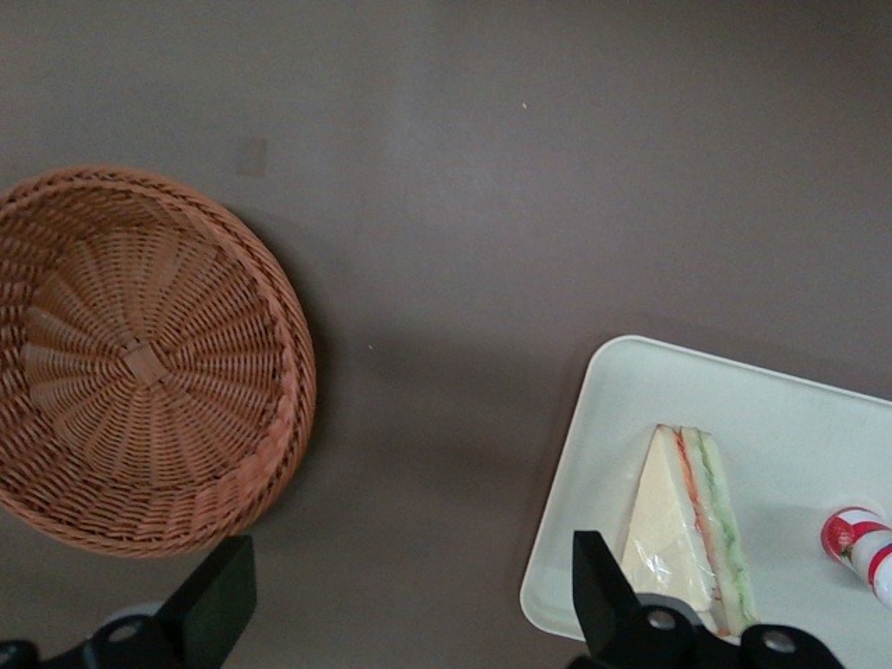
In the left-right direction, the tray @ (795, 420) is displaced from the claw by 29 centimetres right.
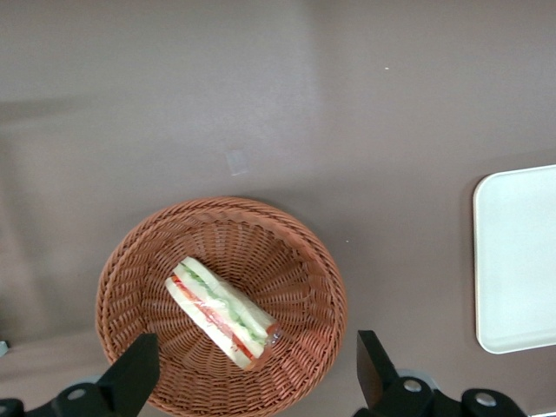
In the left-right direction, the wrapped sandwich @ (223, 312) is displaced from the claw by 5 centimetres left.
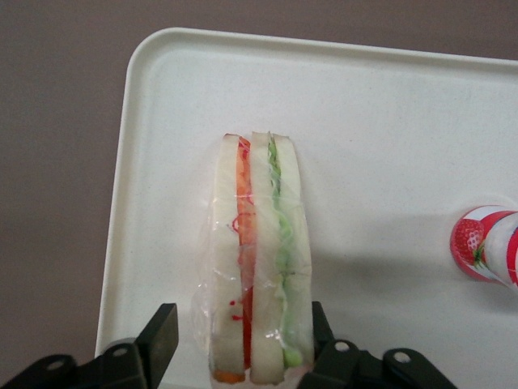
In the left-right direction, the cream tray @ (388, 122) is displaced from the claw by 10 centimetres right.
